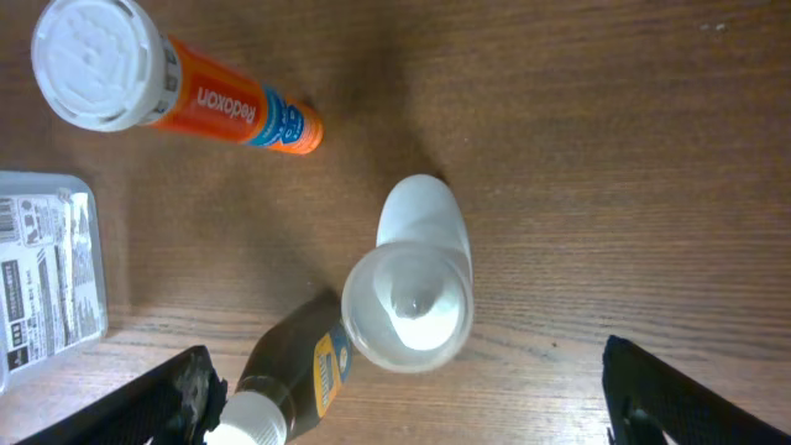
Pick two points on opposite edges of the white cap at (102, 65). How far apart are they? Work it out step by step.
Physical span ≈ 3.2 cm
Edges: (33, 65), (163, 65)
Apparent span = 163 - 33 = 130 px
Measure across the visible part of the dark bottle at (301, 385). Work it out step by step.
Physical span ≈ 4.4 cm
Edges: (249, 356), (330, 401)
Apparent span = sqrt((330 - 249)^2 + (401 - 356)^2) = 93 px
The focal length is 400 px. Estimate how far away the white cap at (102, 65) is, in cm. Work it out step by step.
Depth = focal length * physical span / apparent span = 400 * 3.2 / 130 = 9.8 cm
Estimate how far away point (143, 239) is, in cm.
25.7
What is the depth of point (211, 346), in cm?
25.7
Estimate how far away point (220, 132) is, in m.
0.143
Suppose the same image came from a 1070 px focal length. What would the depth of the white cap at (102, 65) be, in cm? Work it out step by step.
Depth = focal length * physical span / apparent span = 1070 * 3.2 / 130 = 26.3 cm
